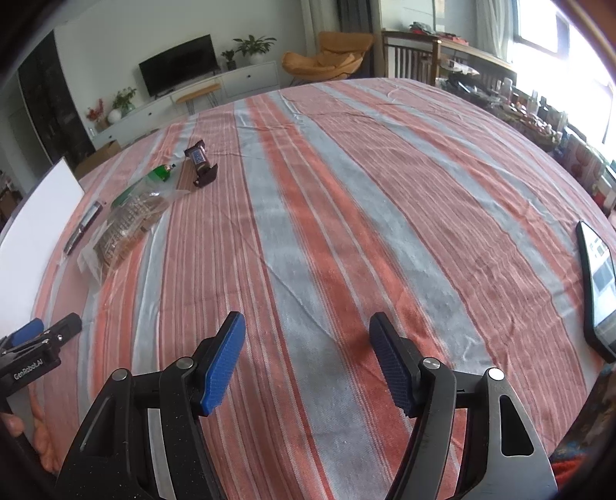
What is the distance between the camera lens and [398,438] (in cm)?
8.3

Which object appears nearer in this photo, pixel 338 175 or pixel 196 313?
pixel 196 313

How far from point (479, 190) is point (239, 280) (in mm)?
232

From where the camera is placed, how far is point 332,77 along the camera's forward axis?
143.4 centimetres

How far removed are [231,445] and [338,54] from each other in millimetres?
2368

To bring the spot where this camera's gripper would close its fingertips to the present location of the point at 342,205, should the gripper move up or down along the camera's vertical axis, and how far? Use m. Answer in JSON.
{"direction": "up", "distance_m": 0.075}

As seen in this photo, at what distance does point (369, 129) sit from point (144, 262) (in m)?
0.296

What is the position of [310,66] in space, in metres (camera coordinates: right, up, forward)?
(0.052, 1.642, 1.584)

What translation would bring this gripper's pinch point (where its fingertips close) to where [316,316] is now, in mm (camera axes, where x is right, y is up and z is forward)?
(6, 2, 2)

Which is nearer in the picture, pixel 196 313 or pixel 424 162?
pixel 196 313

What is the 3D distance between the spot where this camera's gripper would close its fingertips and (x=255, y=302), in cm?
3.4

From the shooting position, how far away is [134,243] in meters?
0.189

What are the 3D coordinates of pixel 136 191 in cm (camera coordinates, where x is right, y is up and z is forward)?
(-18.3, 6.9, 20.4)

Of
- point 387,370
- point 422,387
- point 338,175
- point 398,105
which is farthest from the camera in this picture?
point 398,105

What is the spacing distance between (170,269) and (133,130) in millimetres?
2981

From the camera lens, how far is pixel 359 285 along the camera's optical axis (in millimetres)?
139

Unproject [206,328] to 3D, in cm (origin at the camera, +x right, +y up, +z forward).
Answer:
(-6.1, -4.5, 13.3)

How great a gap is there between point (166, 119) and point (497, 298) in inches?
117.56

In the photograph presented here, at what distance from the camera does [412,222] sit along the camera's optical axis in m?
0.165

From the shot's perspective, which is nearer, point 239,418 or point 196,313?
point 239,418

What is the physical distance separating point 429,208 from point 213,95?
9.016 ft

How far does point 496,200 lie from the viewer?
0.171 metres

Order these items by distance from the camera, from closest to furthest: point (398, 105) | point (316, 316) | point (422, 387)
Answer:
point (422, 387) → point (316, 316) → point (398, 105)

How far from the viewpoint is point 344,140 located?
0.254 m

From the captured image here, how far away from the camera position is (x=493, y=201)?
0.170m

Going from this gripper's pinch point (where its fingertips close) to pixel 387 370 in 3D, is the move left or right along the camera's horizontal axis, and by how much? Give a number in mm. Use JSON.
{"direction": "right", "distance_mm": 34}

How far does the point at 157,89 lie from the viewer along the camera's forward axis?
1.842 meters
